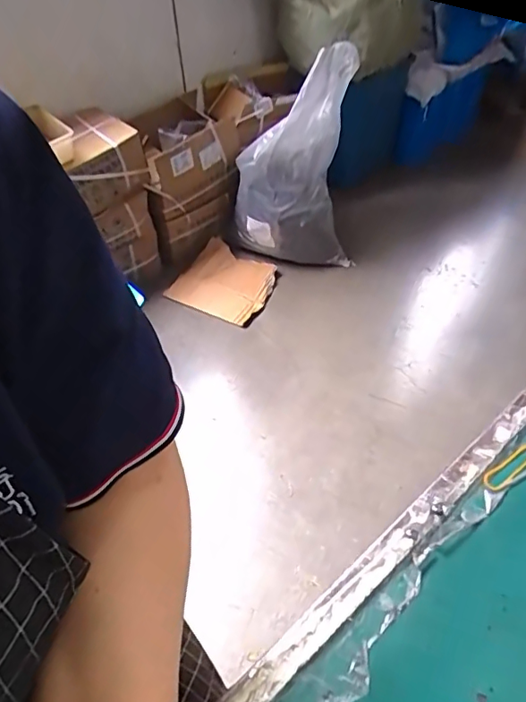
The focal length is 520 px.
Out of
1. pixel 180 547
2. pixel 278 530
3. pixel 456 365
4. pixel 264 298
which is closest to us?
pixel 180 547

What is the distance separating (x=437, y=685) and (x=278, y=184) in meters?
1.49

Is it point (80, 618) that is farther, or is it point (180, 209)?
point (180, 209)

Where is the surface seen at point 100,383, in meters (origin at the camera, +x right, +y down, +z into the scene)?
(-0.075, 0.015, 0.241)

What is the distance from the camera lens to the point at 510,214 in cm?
207.8

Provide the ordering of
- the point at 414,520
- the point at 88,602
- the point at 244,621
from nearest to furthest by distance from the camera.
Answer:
the point at 88,602 → the point at 414,520 → the point at 244,621

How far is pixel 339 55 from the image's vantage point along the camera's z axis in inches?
57.69

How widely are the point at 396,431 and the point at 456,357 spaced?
337 mm

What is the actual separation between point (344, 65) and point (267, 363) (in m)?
0.94

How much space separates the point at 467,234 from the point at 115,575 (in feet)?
7.57

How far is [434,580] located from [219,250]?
161.6cm

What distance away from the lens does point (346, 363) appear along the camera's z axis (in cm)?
146.7

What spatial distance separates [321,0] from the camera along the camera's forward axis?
5.501ft

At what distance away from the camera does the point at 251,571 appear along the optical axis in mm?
1070

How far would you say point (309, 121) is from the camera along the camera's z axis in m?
1.58

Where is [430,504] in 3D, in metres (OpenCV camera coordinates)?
(0.117, 0.107, 0.364)

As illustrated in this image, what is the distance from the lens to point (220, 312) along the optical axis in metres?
1.71

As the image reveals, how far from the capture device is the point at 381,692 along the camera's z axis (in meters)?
0.29

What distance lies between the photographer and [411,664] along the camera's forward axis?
0.30 metres

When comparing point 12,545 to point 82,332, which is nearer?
point 12,545

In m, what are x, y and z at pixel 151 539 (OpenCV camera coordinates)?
(-0.061, 0.103, 0.286)

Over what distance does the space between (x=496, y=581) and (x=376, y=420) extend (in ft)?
3.32

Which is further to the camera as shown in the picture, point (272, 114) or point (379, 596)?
point (272, 114)
